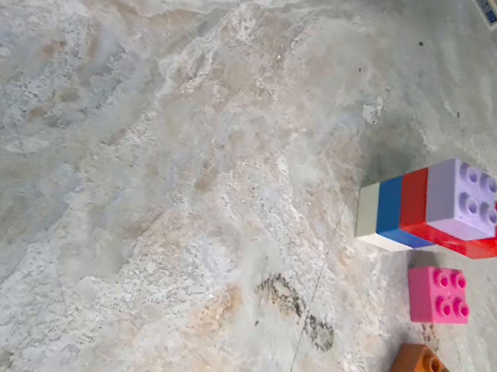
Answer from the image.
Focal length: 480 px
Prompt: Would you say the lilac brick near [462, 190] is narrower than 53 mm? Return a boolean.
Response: true

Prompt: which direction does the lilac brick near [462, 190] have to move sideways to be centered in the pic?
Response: left

